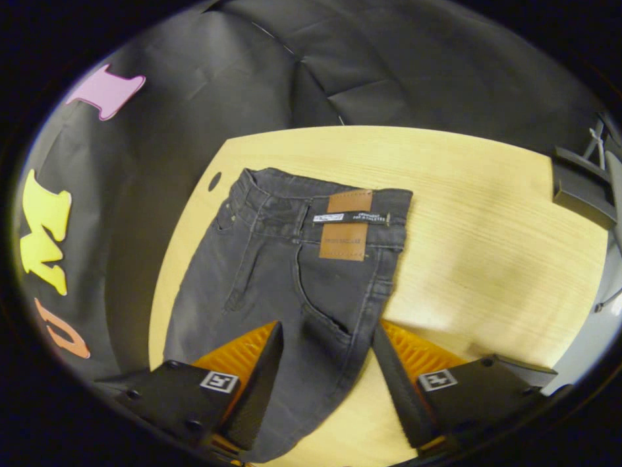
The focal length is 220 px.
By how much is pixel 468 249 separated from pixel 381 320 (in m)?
0.09

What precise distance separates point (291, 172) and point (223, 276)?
181mm

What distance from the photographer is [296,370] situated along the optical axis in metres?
0.15

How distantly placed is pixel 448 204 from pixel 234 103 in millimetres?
650

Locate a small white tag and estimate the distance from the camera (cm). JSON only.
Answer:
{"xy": [339, 217], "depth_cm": 17.0}

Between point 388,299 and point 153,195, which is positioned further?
point 153,195

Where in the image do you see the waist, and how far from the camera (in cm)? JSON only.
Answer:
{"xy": [325, 194], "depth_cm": 20.2}

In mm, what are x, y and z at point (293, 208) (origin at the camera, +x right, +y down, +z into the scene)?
(-18, -29, 214)

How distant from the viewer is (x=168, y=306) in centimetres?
42.8

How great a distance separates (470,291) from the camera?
10.7 centimetres

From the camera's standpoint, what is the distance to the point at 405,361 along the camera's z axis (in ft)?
0.26

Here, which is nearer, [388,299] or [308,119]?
[388,299]

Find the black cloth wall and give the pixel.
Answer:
[397, 55]

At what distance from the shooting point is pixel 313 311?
0.534ft

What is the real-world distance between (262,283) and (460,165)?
0.747 feet

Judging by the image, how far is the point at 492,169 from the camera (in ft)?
0.39

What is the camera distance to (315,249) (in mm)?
179

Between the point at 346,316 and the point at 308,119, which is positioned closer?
the point at 346,316

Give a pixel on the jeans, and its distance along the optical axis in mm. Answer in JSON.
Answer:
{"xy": [285, 272], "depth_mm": 195}

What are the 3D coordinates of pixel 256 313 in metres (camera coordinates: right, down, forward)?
(-0.058, 0.094, 0.202)

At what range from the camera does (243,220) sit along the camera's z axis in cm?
26.9
